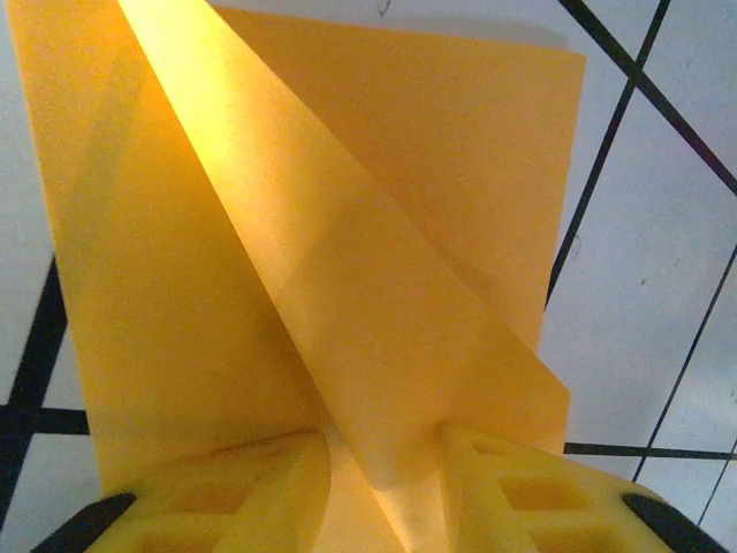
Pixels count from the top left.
The estimated distance from the point at (x=235, y=62) to the paper located at (x=344, y=229) is 3.0cm.
From the lens, the paper located at (x=344, y=229) is about 7.7cm away.
A straight line from the point at (x=105, y=221) to the point at (x=401, y=57) would be 5.3cm long.
The z-distance from the camera to the point at (x=105, y=221) is 6.1cm.
Going straight from the point at (x=62, y=434) to the point at (x=82, y=360) covers 1.2cm.
Measured from the camera, the point at (x=215, y=432) is 7.7cm away.
Looking through the camera, the point at (x=401, y=57) is about 7.6cm away.
